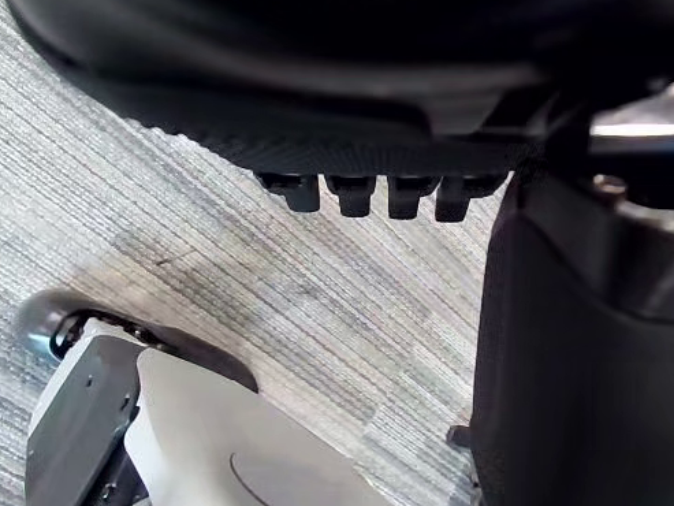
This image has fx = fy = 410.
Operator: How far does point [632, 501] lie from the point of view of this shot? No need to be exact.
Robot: About 4 centimetres.
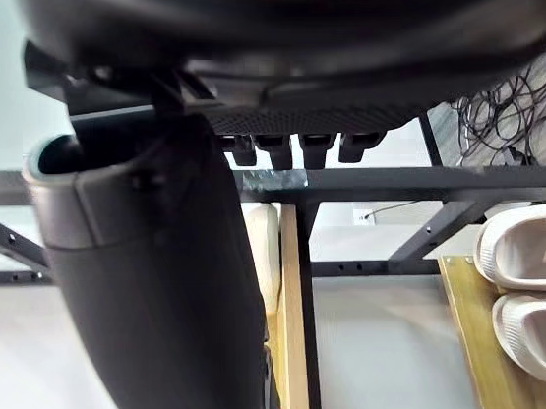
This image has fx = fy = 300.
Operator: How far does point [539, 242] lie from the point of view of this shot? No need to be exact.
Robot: About 32 centimetres.
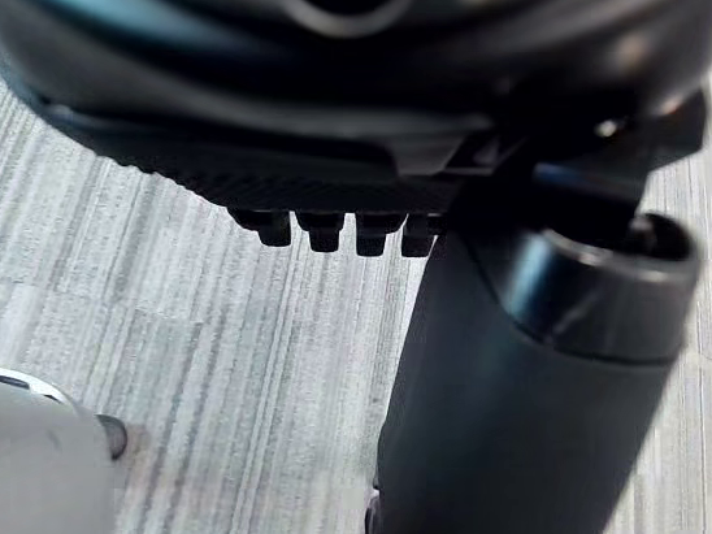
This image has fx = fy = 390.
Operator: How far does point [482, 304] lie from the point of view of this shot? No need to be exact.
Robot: About 5 centimetres.
